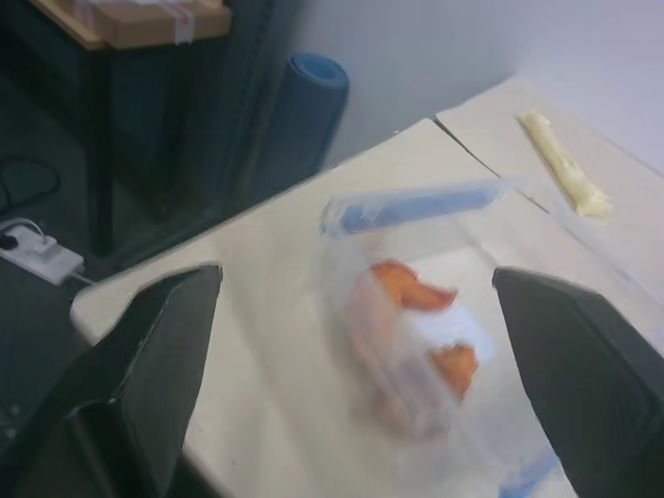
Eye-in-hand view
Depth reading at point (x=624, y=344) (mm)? About 65 mm
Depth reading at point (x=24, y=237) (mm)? About 984 mm
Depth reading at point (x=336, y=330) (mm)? About 247 mm
